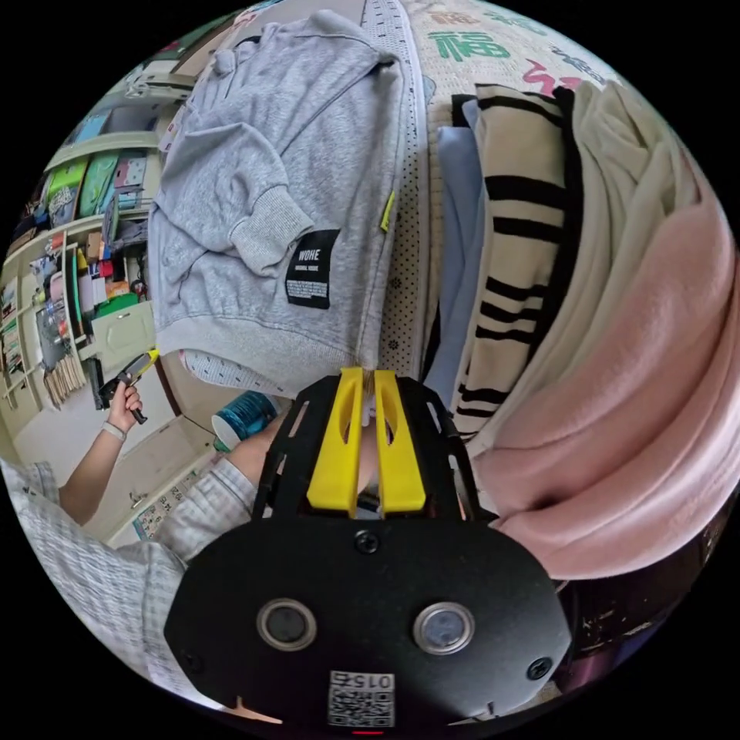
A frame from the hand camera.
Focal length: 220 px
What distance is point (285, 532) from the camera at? Looks like 0.045 metres.
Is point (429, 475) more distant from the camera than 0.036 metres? Yes.
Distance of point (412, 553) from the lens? Depth: 0.042 metres.
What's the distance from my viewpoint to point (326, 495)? 0.061 metres, roughly.
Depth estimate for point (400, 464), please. 0.070 metres, roughly.
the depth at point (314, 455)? I'd say 0.073 metres.
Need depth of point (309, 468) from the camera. About 0.068 metres from the camera.
